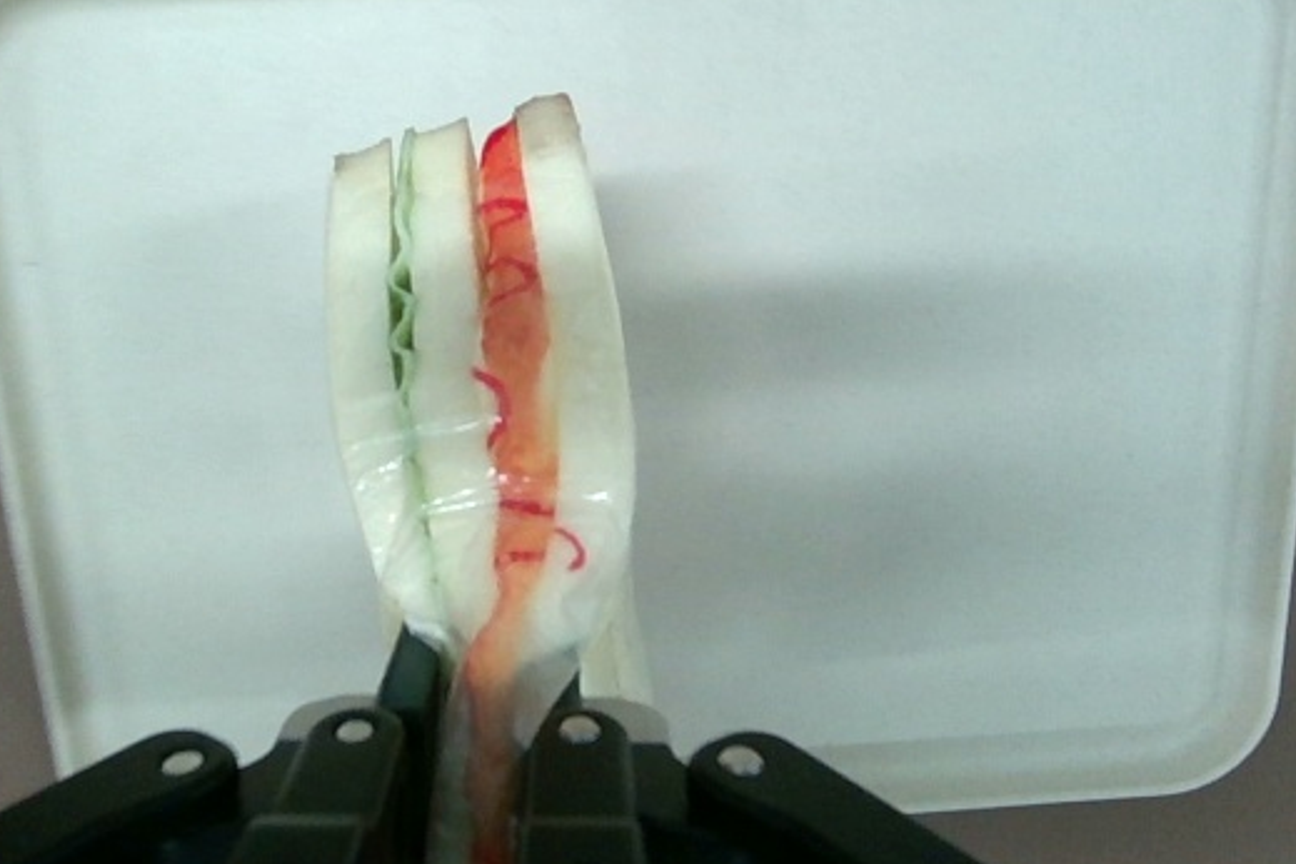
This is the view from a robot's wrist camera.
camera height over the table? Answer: 274 mm
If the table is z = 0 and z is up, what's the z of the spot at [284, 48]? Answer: 0 mm
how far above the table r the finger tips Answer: 125 mm
